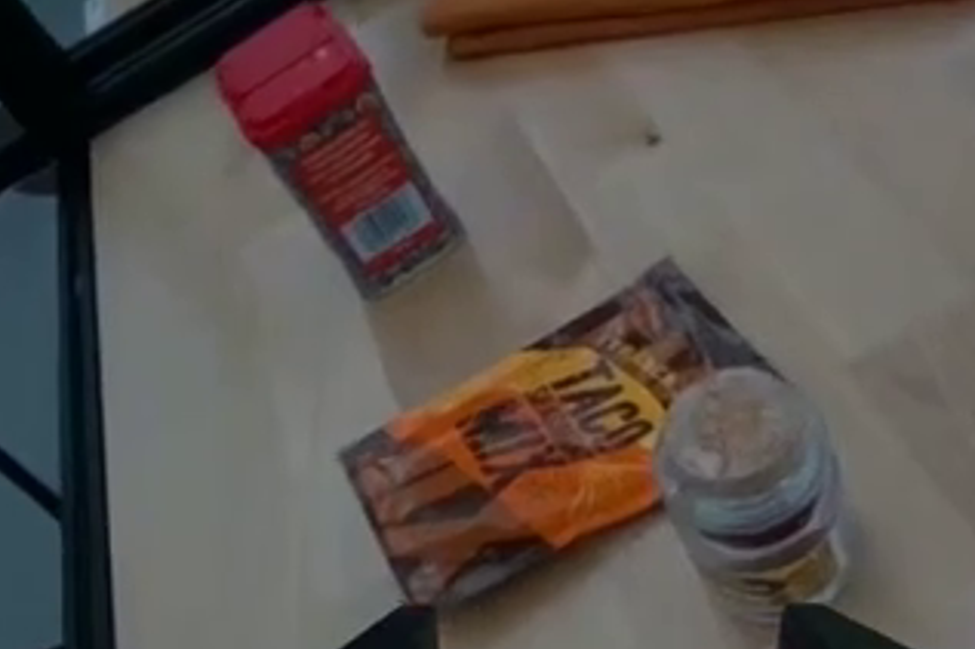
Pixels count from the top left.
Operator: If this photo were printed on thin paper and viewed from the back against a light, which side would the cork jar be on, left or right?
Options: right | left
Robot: left
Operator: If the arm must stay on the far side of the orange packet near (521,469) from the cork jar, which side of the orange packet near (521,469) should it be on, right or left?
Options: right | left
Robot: left
